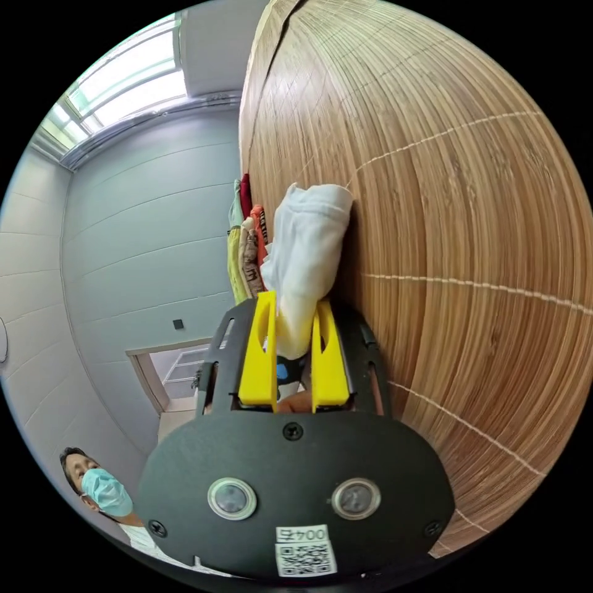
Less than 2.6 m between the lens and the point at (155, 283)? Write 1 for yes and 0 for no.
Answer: 1
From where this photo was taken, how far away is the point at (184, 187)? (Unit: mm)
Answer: 1259 mm
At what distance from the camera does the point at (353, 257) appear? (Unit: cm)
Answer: 11.3 cm
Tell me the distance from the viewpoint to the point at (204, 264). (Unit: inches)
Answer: 59.0 in
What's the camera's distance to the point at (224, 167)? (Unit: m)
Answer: 1.333 m
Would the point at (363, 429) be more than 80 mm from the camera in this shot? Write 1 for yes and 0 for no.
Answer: 0
